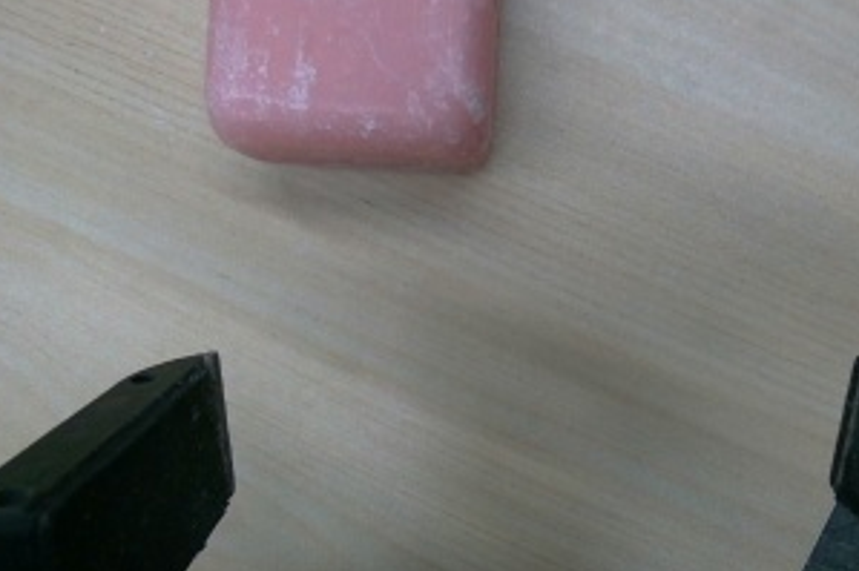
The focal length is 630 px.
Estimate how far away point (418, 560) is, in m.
0.15
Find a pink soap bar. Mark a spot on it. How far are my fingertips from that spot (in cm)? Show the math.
Where the fingertips would meet: at (525, 371), depth ≈ 11.2 cm
Pink soap bar: at (351, 73), depth ≈ 11.1 cm
Ahead = object depth − fingertip depth = 11.1 − 11.2 = -0.1 cm
Right of the fingertips ≈ -3.1 cm
Down from the fingertips ≈ -5.3 cm
Straight-line distance = √(ahead² + right² + down²) = √((-0.1)² + (-3.1)² + (-5.3)²) = 6.1 cm
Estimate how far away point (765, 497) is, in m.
0.14
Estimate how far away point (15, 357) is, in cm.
15.4
